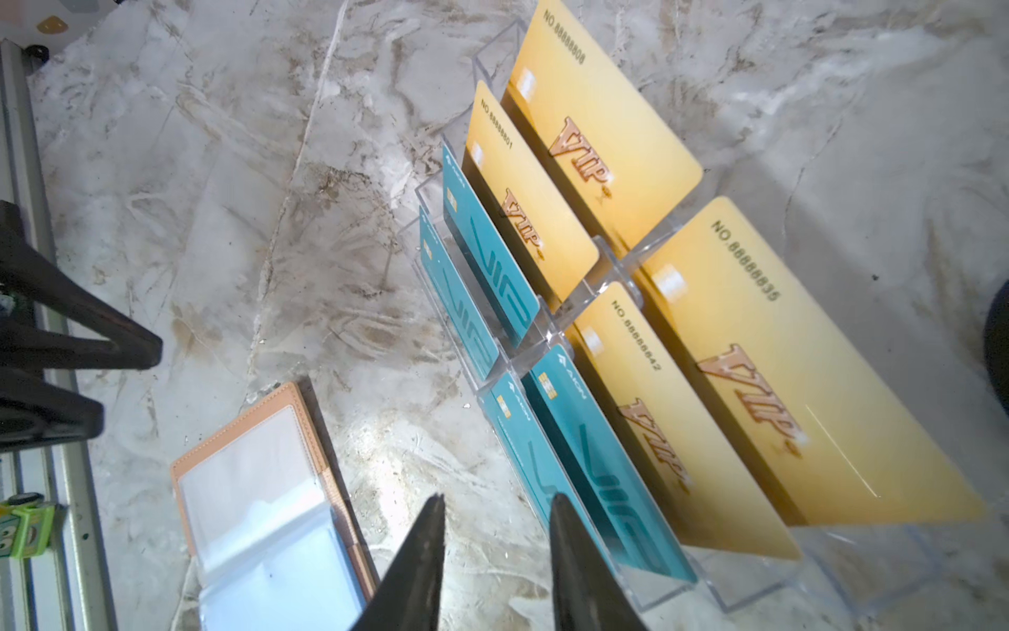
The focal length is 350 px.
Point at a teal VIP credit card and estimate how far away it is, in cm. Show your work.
Location: (478, 340)
Edges: (419, 223), (490, 368)
Size in the image = √((490 - 419)² + (368 - 223)²) = 161 px
Physical size ≈ 8.4 cm
Depth = focal length · physical size / size in the image = 350 · 8.4 / 161 = 18.3 cm
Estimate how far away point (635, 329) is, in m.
0.115
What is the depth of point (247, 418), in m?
0.230
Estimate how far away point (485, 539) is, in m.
0.194
